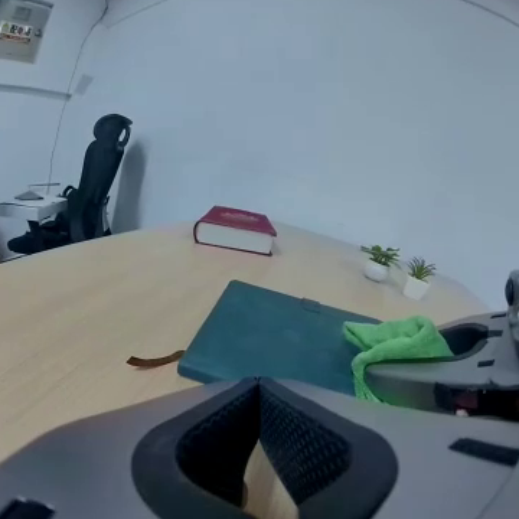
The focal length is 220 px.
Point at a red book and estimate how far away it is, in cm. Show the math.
Pixel: (224, 227)
Endpoints: (196, 222), (276, 236)
Span in pixels = √((276 − 196)² + (236 − 222)²) = 81 px
Real span ≈ 16.8 cm
Distance from the camera = focal length × real span / span in pixels = 220 × 16.8 / 81 = 45.6 cm
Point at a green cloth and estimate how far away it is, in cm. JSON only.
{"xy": [415, 336], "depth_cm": 13.4}
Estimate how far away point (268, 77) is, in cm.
82.3
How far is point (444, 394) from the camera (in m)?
0.09
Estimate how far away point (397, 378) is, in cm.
12.5
